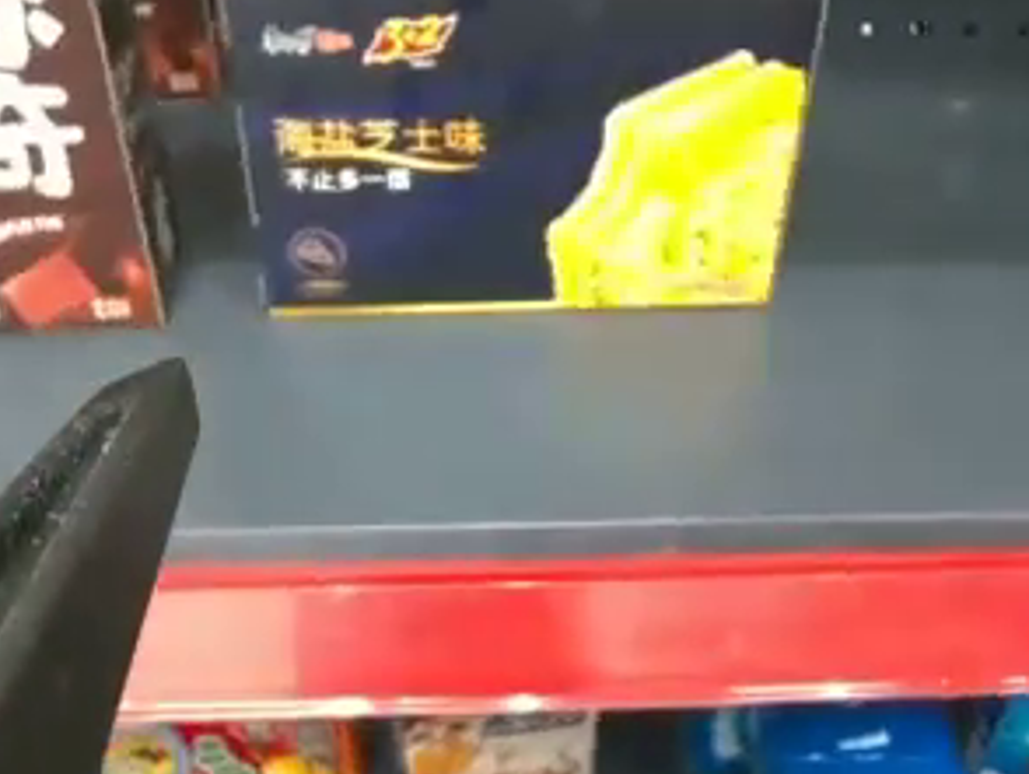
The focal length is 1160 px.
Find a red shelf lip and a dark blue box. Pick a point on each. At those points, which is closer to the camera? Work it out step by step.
Red shelf lip: at (551, 614), depth ≈ 28.8 cm
Dark blue box: at (523, 124), depth ≈ 31.8 cm
Compare the depths: 28.8 < 31.8
Answer: red shelf lip
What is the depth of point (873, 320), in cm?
36.8
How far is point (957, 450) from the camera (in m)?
0.324
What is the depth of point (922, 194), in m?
0.428
